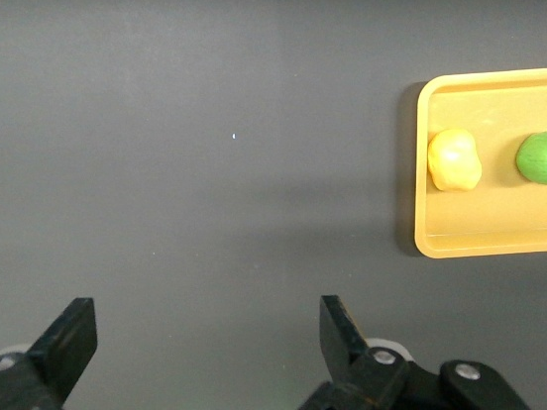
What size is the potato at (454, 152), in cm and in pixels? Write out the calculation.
Actual size ~ 8.4 cm
Opposite edges: (454, 129), (454, 190)
Size in the image = 190 - 129 = 61 px
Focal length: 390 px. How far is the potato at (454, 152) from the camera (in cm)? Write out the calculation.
Depth = focal length * actual size / size in the image = 390 * 8.4 / 61 = 53.7 cm
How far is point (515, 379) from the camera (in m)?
0.634
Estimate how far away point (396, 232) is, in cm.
58.7
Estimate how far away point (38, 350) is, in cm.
11.5
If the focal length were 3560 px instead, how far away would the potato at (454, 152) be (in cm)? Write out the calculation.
Depth = focal length * actual size / size in the image = 3560 * 8.4 / 61 = 490.2 cm
